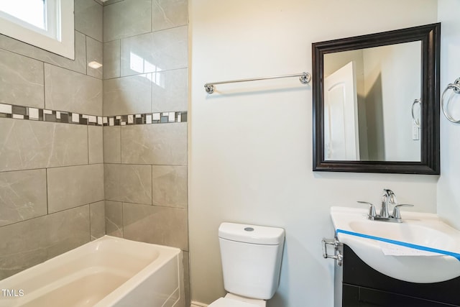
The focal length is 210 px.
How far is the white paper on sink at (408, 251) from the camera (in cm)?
81.8
